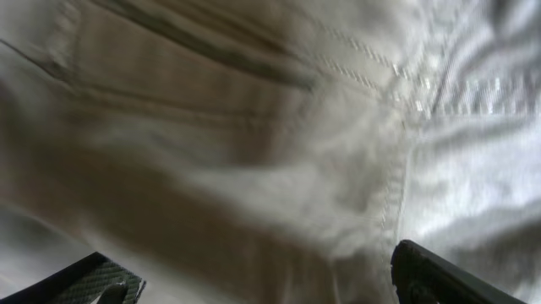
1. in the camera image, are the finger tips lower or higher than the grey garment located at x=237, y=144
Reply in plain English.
In the camera image, the finger tips appear lower than the grey garment located at x=237, y=144.
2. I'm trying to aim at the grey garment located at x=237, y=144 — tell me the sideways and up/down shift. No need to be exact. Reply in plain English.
Move the gripper 12 millimeters left and 29 millimeters up.
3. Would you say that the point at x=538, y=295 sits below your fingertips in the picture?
Yes.
